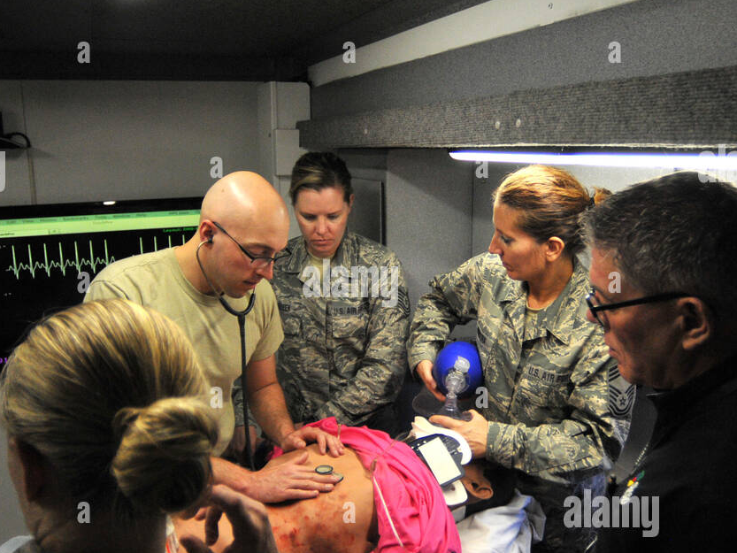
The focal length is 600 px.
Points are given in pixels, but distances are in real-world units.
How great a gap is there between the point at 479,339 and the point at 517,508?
65 cm

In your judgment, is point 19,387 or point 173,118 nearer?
point 19,387

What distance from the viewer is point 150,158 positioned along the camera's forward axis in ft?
10.7

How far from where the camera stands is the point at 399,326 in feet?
8.00

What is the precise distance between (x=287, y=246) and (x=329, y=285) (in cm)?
27

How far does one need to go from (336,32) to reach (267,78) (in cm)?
105

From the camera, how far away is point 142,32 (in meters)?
2.51

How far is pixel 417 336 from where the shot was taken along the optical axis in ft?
7.86

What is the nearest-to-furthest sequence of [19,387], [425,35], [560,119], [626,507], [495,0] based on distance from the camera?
[19,387] < [626,507] < [560,119] < [495,0] < [425,35]

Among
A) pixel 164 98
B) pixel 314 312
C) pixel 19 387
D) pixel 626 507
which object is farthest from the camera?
pixel 164 98

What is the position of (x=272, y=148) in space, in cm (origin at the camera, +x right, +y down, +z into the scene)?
(-51, -66, 318)

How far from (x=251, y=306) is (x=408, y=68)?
102cm

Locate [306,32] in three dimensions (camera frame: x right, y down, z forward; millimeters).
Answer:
(-255, -982, 2502)

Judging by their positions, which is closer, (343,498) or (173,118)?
(343,498)

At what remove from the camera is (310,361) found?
97.2 inches

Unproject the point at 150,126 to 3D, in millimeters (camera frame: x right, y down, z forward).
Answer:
(-1172, -794, 3241)

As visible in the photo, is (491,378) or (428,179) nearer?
(491,378)

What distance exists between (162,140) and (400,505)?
253 centimetres

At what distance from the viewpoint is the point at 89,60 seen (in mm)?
3058

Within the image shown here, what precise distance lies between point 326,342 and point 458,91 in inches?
44.1

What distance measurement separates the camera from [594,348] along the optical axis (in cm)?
177

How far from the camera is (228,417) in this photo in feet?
6.19

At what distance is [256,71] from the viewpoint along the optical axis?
3.39 m
